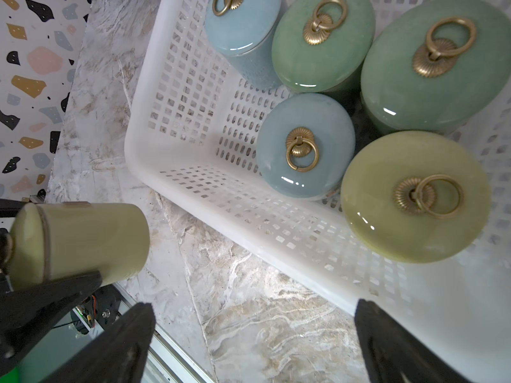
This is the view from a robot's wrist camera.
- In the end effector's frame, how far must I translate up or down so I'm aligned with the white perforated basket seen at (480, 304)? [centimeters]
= 3.0 down
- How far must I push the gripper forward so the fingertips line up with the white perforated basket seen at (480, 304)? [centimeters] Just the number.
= 2.8
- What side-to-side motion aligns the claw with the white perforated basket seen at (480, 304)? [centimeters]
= 13.8 to the right
